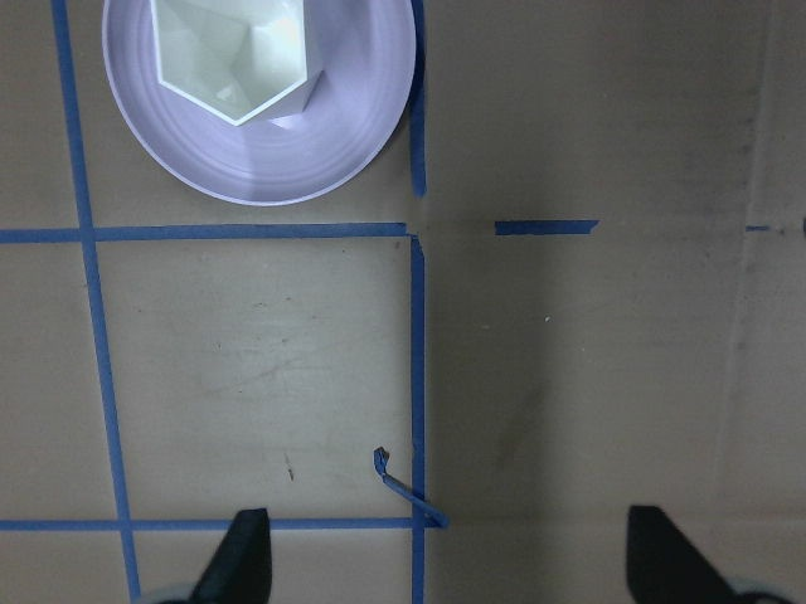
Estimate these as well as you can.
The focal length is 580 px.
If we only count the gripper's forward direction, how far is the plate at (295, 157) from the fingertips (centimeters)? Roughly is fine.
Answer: Approx. 26 cm
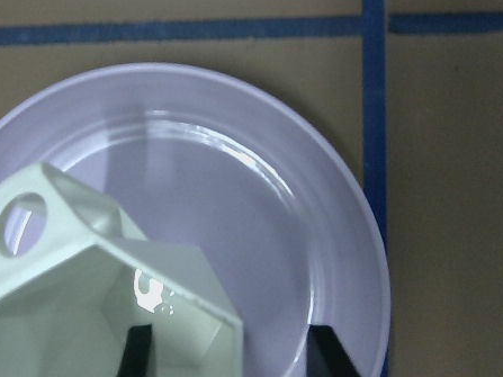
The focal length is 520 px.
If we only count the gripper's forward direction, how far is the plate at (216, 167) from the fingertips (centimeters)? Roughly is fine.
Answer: Approx. 8 cm
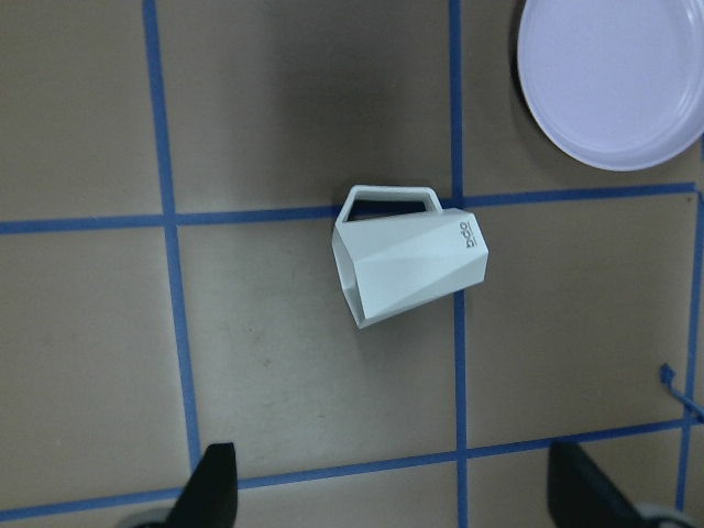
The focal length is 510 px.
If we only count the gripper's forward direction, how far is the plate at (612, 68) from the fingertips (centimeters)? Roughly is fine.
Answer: Approx. 30 cm
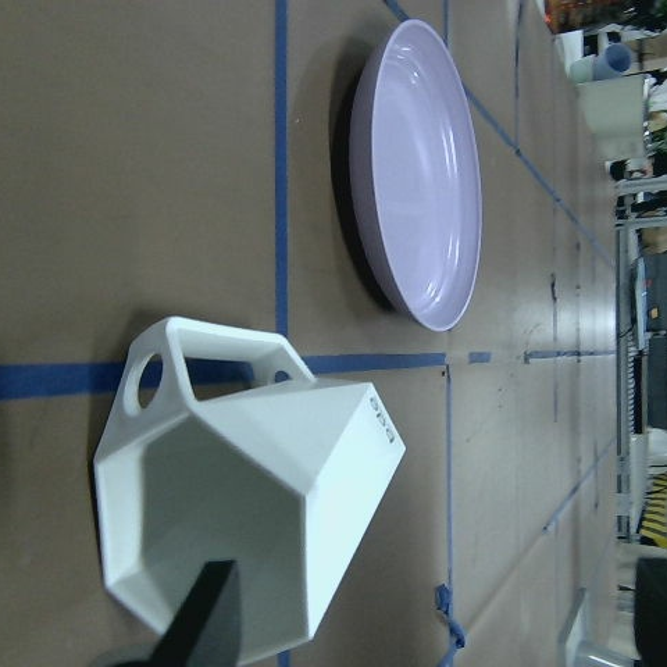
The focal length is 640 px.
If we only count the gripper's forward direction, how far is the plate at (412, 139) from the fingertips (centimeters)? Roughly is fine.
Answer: Approx. 30 cm
